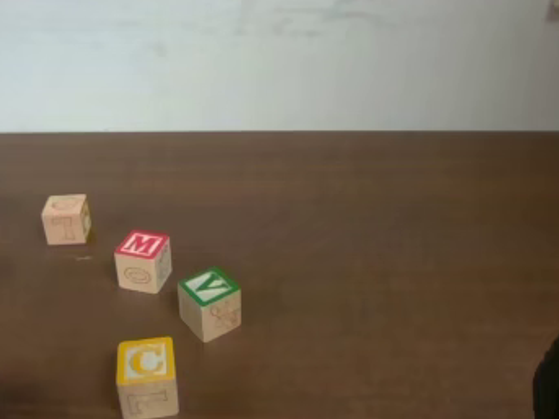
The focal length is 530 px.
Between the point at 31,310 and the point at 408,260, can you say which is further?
the point at 408,260

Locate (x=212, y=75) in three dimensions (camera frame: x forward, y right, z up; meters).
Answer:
(0.586, -0.076, 0.150)

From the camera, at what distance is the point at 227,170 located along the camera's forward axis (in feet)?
1.778

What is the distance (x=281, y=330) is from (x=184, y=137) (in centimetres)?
32.4

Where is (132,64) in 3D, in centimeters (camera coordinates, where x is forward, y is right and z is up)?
(57.3, -16.4, 16.2)

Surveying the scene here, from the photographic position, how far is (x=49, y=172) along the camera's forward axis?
1.728ft

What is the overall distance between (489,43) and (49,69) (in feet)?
1.597

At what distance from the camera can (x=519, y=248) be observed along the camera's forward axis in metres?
0.439

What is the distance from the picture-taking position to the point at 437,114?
0.631 m

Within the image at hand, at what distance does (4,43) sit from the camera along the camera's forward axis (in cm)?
54.9

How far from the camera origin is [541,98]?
24.76 inches

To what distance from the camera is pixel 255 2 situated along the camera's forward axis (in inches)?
21.56

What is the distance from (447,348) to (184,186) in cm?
27.9

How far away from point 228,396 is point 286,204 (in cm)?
21.9

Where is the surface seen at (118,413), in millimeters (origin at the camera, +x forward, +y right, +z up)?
(288, -89, -112)

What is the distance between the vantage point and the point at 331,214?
47.6 cm

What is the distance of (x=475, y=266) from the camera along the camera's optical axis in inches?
16.43

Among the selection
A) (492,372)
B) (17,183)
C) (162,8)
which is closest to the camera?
(492,372)

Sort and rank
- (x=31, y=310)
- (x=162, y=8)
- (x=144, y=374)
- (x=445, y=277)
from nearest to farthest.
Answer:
(x=144, y=374) < (x=31, y=310) < (x=445, y=277) < (x=162, y=8)

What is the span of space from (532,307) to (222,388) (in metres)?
0.222

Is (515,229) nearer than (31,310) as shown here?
No

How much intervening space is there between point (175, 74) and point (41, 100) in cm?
16.0

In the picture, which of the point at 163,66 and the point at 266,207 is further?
the point at 163,66
